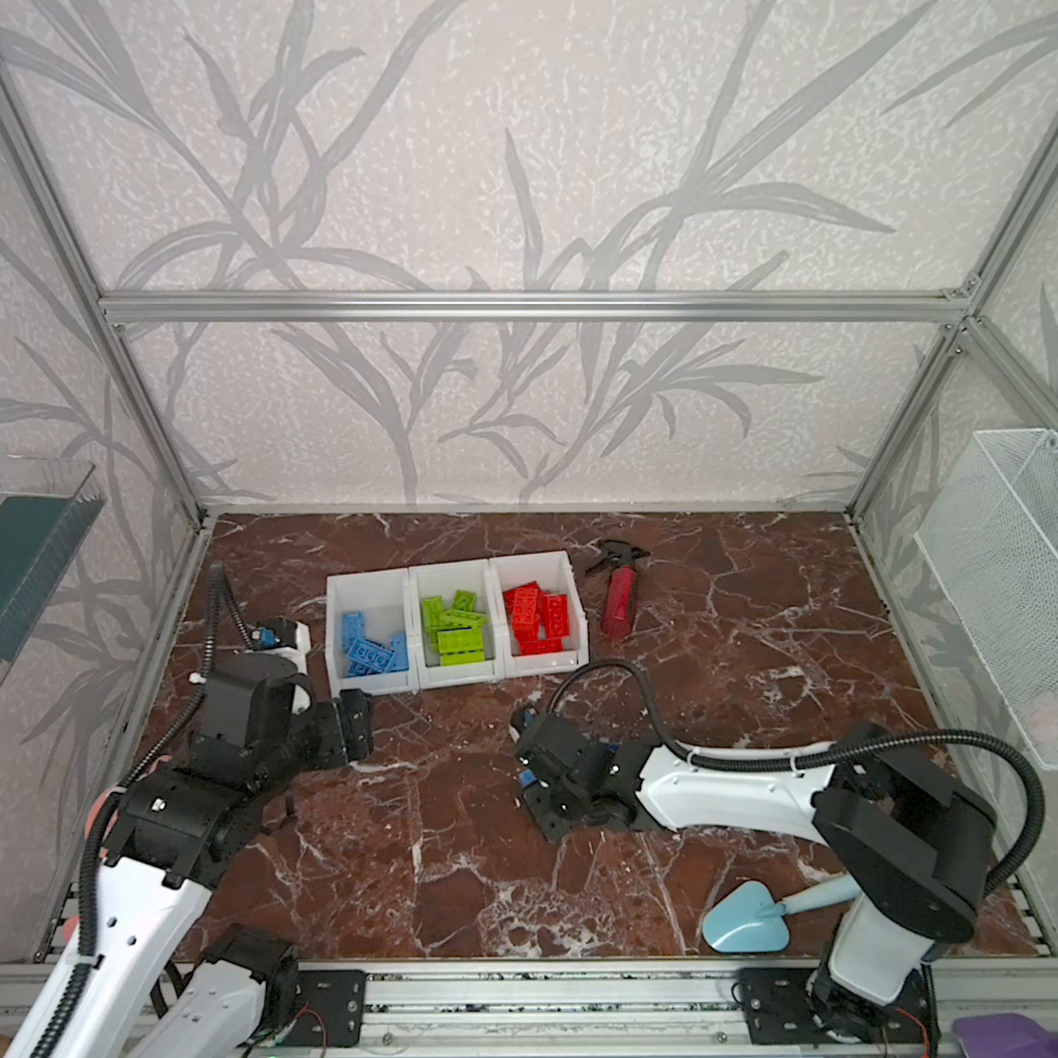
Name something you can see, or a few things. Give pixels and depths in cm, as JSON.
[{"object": "aluminium front rail", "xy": [675, 1027], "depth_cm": 74.3}, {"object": "red spray bottle", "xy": [621, 586], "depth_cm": 107.7}]
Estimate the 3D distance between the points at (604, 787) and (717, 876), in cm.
30.4
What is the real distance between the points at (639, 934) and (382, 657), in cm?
47.6
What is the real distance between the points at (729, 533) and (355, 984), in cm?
87.7
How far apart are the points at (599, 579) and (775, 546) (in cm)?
31.3
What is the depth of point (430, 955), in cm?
78.7
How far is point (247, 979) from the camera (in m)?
0.631
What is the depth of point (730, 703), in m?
0.992
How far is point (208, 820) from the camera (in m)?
0.475
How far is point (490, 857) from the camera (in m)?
0.857
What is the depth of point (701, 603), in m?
1.103
